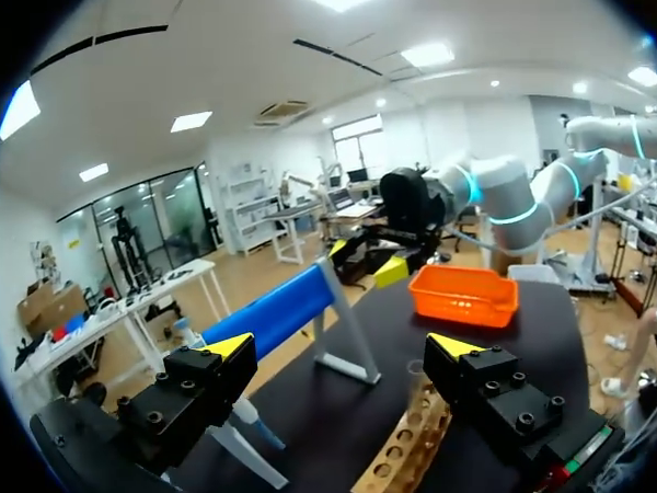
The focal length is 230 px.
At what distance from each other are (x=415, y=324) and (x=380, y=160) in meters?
5.722

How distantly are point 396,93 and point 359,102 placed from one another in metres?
0.756

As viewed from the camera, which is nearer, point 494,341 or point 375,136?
point 494,341

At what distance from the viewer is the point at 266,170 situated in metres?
4.833

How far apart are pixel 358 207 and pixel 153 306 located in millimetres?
2820

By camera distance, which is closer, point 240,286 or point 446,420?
point 446,420

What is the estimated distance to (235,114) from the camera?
326.0 centimetres

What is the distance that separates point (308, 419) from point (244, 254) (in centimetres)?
441.1

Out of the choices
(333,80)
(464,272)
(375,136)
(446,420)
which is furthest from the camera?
(375,136)

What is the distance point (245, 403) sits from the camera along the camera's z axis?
0.696 ft

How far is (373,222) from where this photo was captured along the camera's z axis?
36.3 cm

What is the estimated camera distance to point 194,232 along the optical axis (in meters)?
5.135

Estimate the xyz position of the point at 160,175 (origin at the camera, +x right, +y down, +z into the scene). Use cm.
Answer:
(-401.8, -169.8, 429.5)

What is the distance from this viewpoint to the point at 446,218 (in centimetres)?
34.2

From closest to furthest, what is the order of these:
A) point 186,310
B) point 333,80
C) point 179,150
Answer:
1. point 186,310
2. point 333,80
3. point 179,150

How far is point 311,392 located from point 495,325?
466mm

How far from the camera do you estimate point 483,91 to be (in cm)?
310.2

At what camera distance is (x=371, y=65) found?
243.7 centimetres

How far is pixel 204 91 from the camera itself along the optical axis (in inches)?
81.02

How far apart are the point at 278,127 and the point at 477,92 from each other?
14.731 feet

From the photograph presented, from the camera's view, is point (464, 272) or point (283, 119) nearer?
point (464, 272)

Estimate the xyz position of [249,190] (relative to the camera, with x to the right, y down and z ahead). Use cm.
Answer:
(-167.8, -119.1, 461.8)

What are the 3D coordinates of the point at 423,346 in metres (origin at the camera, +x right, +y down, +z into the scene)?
(0.219, 0.234, 0.474)
